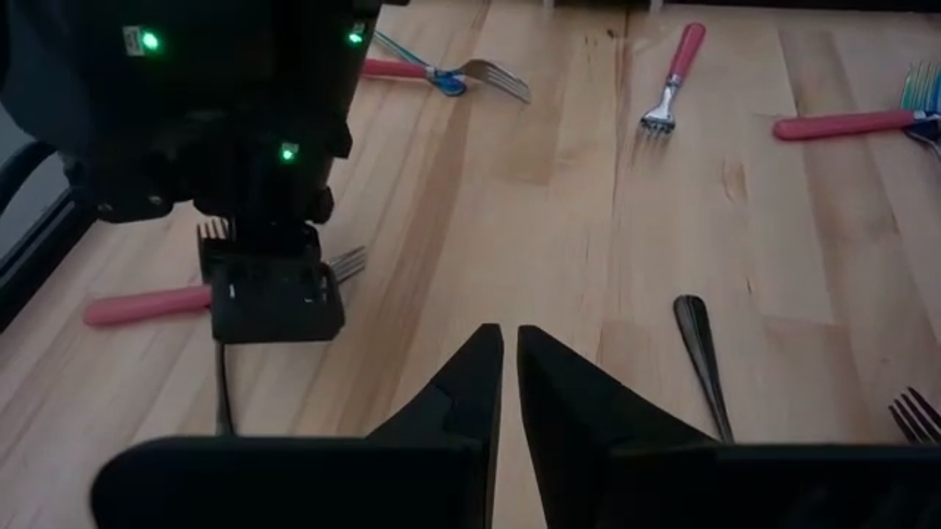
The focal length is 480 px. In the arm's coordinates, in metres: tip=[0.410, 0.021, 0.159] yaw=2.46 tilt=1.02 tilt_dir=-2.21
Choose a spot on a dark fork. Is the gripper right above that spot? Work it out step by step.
Dark fork: pixel (916, 418)
Where the gripper would land: (516, 509)
Gap right in the image ≈ 0.205 m
Gap up in the image ≈ 0.038 m
Image right, in the arm's axes = (cos(yaw), sin(yaw)) = (cos(2.46), sin(2.46)) = (-0.777, 0.630)
Image up, in the arm's axes = (-sin(yaw), cos(yaw)) = (-0.630, -0.777)
Move = gap right × image right + gap up × image up = 0.205 × (-0.777, 0.630) + 0.038 × (-0.630, -0.777) = (-0.183, 0.100) m
Target = tip + move = (0.410, 0.021) + (-0.183, 0.100) = (0.227, 0.121) m
Length of the move = √((-0.183)² + 0.100²) = 0.209 m
Lined up (within 0.02 m)? 0.209 ≥ 0.02, so no
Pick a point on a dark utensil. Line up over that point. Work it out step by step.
Dark utensil: pixel (691, 310)
Where the gripper would land: (516, 509)
Gap right in the image ≈ 0.111 m
Gap up in the image ≈ 0.107 m
Image right, in the arm's axes = (cos(yaw), sin(yaw)) = (cos(2.46), sin(2.46)) = (-0.777, 0.630)
Image up, in the arm's axes = (-sin(yaw), cos(yaw)) = (-0.630, -0.777)
Move = gap right × image right + gap up × image up = 0.111 × (-0.777, 0.630) + 0.107 × (-0.630, -0.777) = (-0.154, -0.013) m
Target = tip + move = (0.410, 0.021) + (-0.154, -0.013) = (0.256, 0.008) m
Length of the move = √((-0.154)² + (-0.013)²) = 0.155 m
Lined up before the move (within 0.02 m)? 0.155 ≥ 0.02, so no
